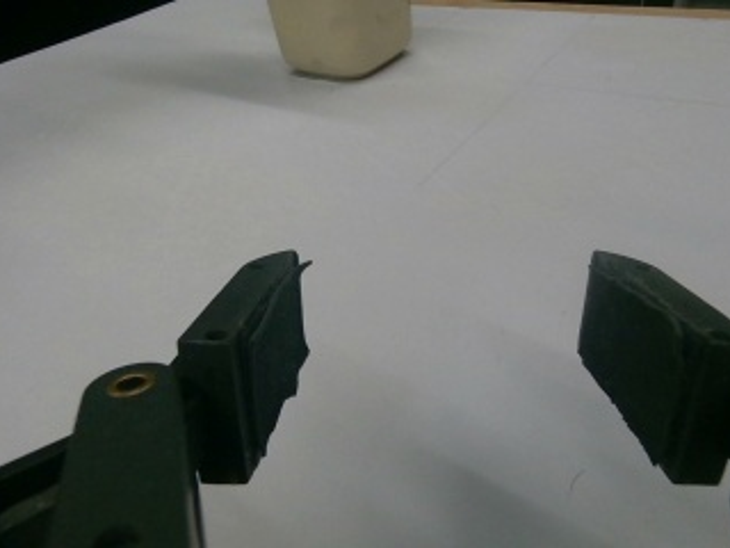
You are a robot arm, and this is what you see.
> What distance separates the cup at (341, 35) from the camera? Tell me briefly.
321mm or so.
> which is nearer, the surface at (676, 247) or the surface at (14, 160)
Tell me briefly.
The surface at (676, 247) is closer to the camera.
> Give me the depth of the surface at (393, 78). Tell me briefly.
Roughly 340mm.
